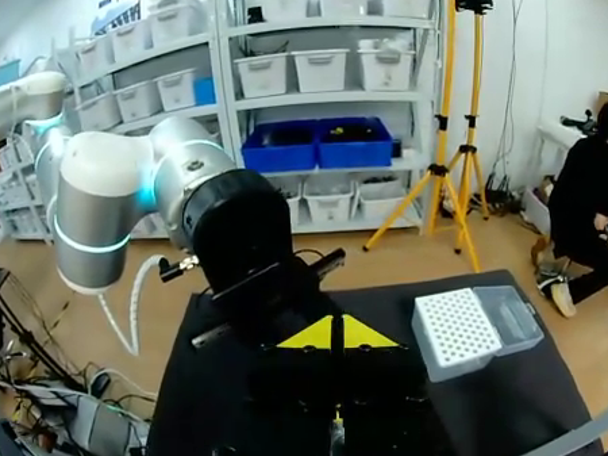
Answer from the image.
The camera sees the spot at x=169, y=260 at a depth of 1.90 metres.
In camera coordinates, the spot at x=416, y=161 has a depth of 1.60 metres.
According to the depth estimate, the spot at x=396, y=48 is 1.09 metres from the camera.
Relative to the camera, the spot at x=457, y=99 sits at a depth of 1.72 metres.
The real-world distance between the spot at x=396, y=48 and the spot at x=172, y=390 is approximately 1.47 metres.
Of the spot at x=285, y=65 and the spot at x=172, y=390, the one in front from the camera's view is the spot at x=172, y=390.
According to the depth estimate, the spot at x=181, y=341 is 0.47 metres from the camera.
